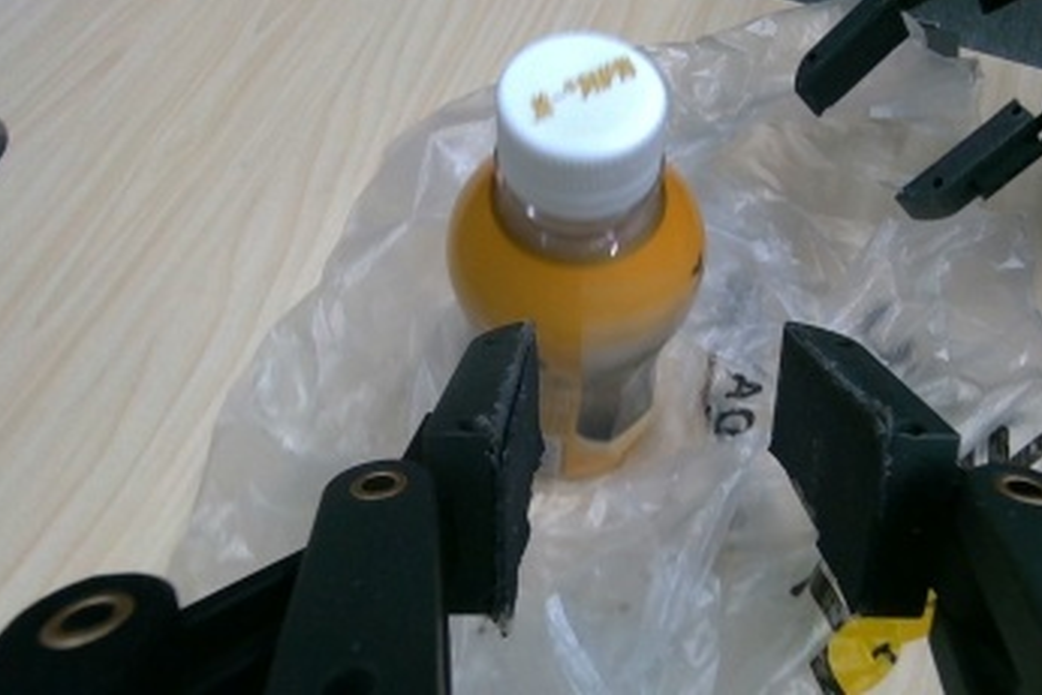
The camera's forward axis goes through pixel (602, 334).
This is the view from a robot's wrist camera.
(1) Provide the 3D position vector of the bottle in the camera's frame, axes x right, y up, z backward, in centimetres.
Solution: (-0.5, 2.0, -12.2)
